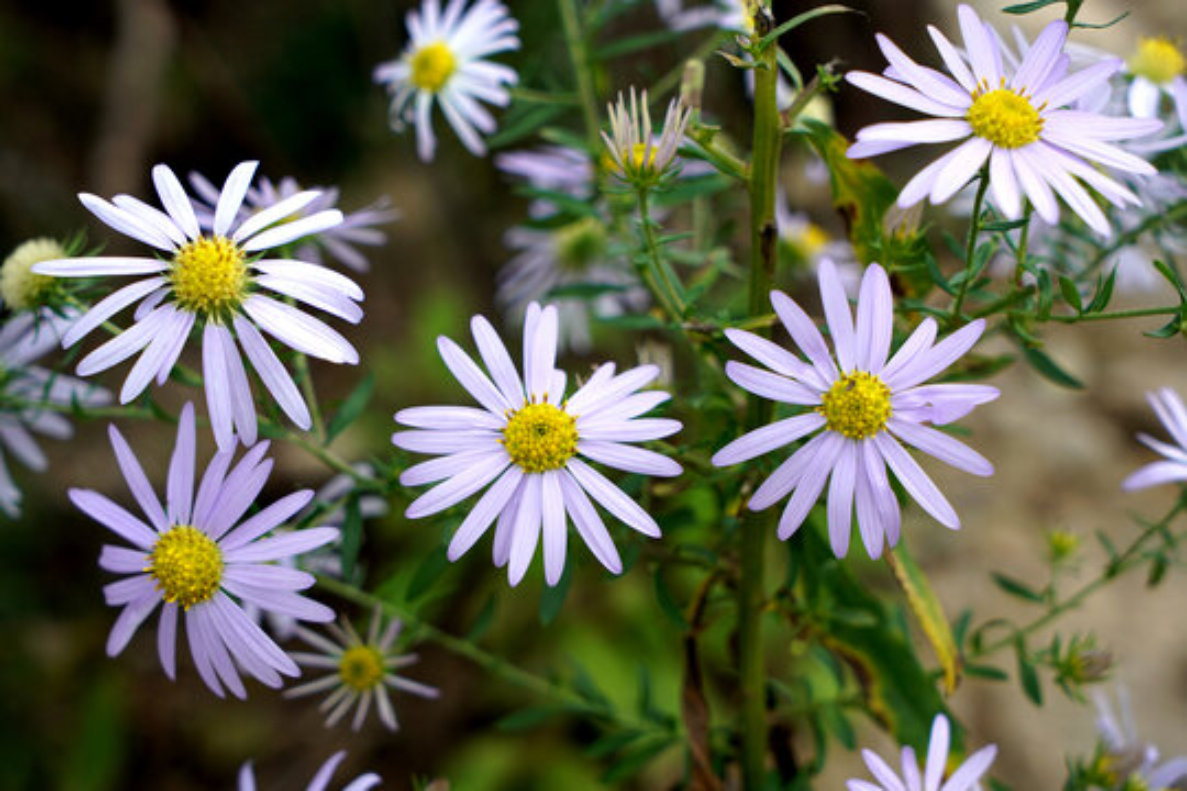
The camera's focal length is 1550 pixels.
[request] Tell me if the spot at column 658, row 152 is beyond 40 cm from the camera. (Y/N)
[reply] N
[request] Tell me if the white daisy flower near column 214, row 295 is beyond 7 cm from the camera. (Y/N)
[reply] Y
[request] Tell me if the yellow disc floret near column 185, row 565 is beyond 9 cm from the camera. (Y/N)
[reply] Y
[request] Tell me if the green leaf near column 926, row 611 is beyond 8 cm from the camera. (Y/N)
[reply] Y
[request] Tell me if the spot at column 183, row 258 is beyond 13 cm from the camera. (Y/N)
[reply] Y
[request] Tell me if the spot at column 799, row 561 is beyond 10 cm from the camera. (Y/N)
[reply] Y
[request] What depth does the camera see the spot at column 212, row 495 at? Measure in centimeters. Just the number.
[reply] 17.5
[request] Report the point-to-point distance between the spot at column 183, row 258 and the green leaf near column 926, row 611. Measure in centimeters. Just the number.
[reply] 9.9
